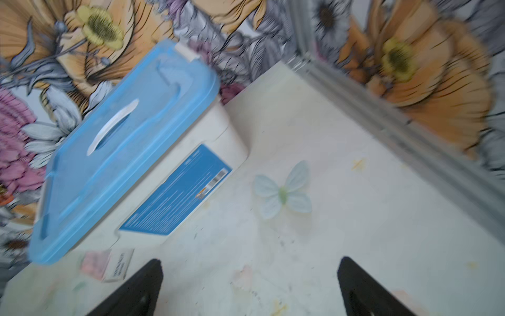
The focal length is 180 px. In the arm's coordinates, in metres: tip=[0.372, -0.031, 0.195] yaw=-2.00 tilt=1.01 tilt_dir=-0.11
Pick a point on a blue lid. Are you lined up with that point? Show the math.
Blue lid: pixel (169, 89)
Spot straight below the gripper: (308, 264)
Offset right in the picture ≈ -0.117 m
Offset up in the picture ≈ 0.185 m
Picture right, in the arm's axes = (cos(yaw), sin(yaw)) = (cos(-2.00), sin(-2.00)) = (-0.416, -0.909)
Picture up, in the arm's axes = (-sin(yaw), cos(yaw)) = (0.909, -0.416)
Move = offset right × picture right + offset up × picture up = -0.117 × (-0.416, -0.909) + 0.185 × (0.909, -0.416) = (0.217, 0.029) m
Target = tip + move = (0.372, -0.031) + (0.217, 0.029) = (0.589, -0.002) m
Distance to move = √(0.217² + 0.029²) = 0.219 m
Lined up (within 0.02 m)? 0.219 ≥ 0.02, so no
